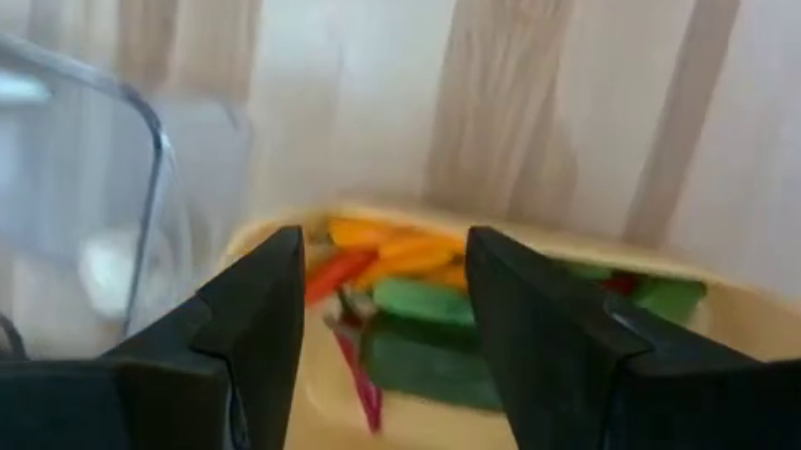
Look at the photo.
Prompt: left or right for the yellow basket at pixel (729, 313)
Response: right

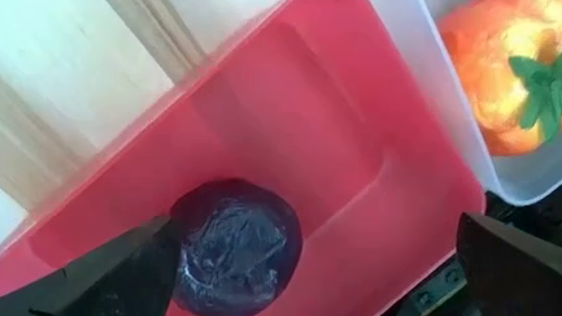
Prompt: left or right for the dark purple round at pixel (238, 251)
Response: left

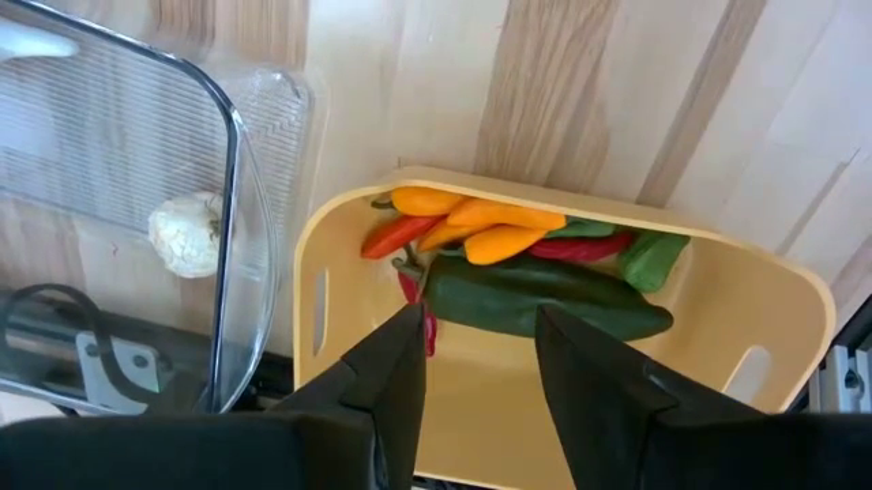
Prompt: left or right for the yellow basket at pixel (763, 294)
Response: right

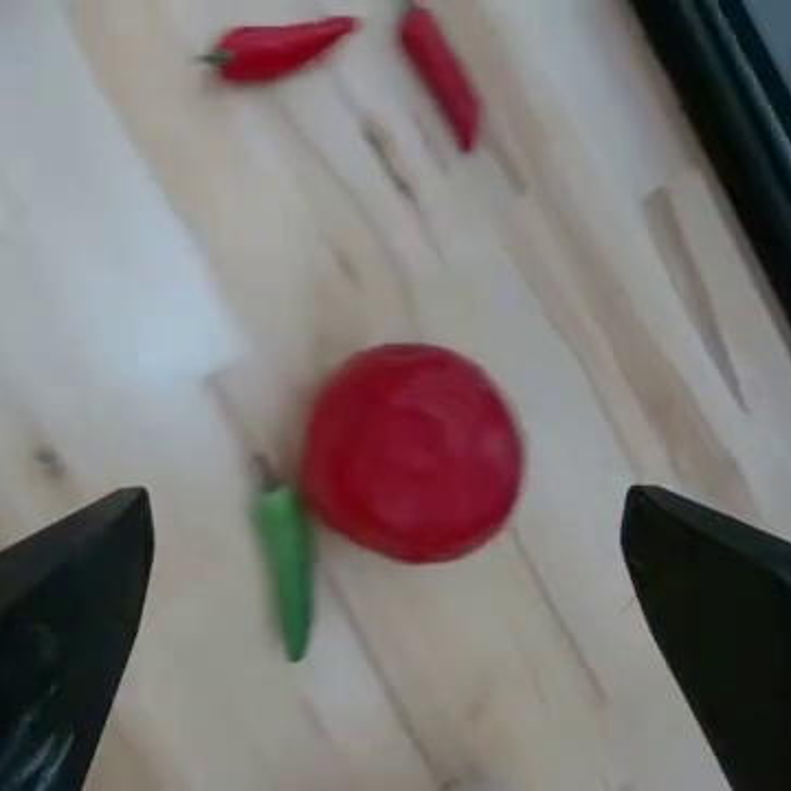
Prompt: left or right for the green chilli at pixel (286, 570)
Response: left

